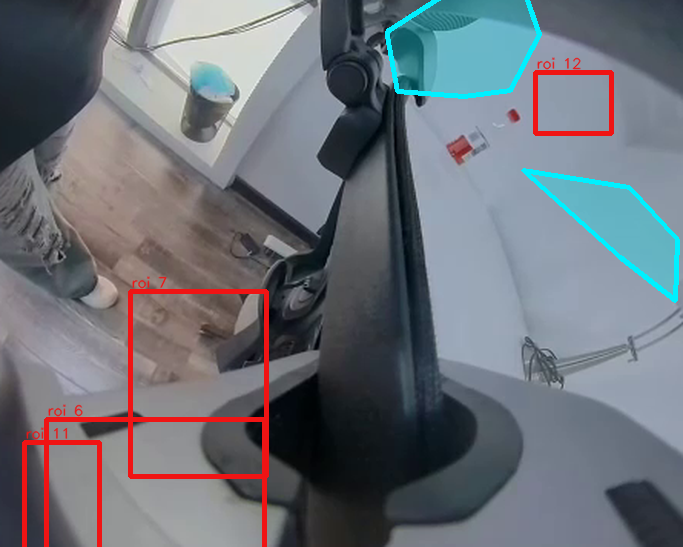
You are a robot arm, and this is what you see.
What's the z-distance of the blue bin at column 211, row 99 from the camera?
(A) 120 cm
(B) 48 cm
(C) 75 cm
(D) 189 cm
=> C
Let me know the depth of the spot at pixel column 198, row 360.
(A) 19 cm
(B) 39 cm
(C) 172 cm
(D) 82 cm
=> D
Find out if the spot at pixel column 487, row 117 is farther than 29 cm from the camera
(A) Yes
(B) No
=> A
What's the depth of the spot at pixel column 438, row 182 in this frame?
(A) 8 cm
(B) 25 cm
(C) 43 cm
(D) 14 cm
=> C
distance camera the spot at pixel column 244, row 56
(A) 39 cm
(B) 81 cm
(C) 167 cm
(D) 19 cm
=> B
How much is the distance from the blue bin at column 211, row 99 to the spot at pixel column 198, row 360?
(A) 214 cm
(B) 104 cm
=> B
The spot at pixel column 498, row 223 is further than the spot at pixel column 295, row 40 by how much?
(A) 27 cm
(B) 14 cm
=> A
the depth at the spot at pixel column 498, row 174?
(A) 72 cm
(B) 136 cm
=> A
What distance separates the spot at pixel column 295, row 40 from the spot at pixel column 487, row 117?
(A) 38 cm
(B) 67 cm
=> B
